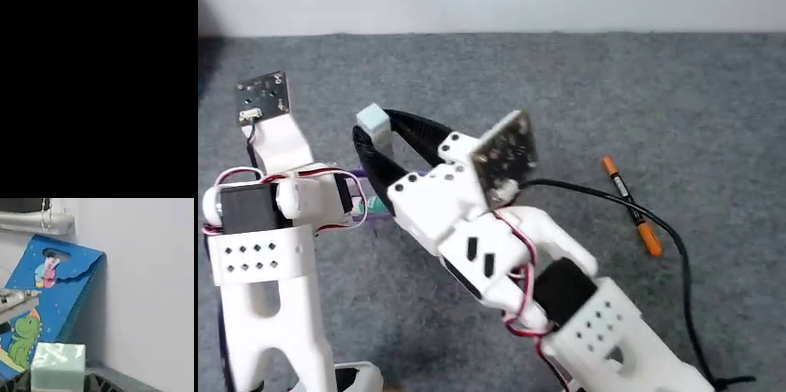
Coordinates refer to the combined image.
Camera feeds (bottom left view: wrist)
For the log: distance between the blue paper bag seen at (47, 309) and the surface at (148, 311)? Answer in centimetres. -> 17.3 centimetres
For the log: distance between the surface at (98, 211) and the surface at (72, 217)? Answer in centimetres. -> 6.1 centimetres
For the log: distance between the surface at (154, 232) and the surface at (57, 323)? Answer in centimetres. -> 21.2 centimetres
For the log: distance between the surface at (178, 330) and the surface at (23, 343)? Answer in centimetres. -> 26.3 centimetres
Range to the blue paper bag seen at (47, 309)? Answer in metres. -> 0.601 metres
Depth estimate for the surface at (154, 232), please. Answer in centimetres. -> 52.7 centimetres
